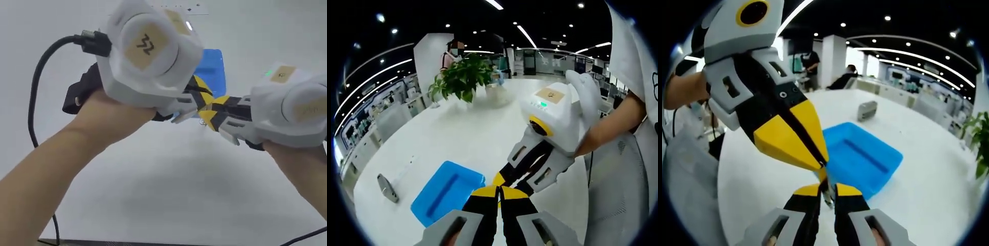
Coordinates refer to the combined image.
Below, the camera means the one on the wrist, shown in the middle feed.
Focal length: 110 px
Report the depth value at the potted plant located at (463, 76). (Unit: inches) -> Maybe 17.7 inches.
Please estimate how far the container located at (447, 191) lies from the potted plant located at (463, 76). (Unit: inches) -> Somewhere around 18.8 inches.
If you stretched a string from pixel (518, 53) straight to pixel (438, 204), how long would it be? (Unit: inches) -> I get 238.5 inches.
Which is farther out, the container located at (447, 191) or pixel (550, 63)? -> I think pixel (550, 63).
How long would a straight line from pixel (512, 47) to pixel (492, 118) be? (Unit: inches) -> Approximately 223.6 inches.
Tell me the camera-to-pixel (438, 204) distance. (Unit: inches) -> The camera is 7.6 inches from pixel (438, 204).
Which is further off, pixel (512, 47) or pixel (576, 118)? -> My answer is pixel (512, 47).
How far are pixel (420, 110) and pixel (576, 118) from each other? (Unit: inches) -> Around 150.1 inches.
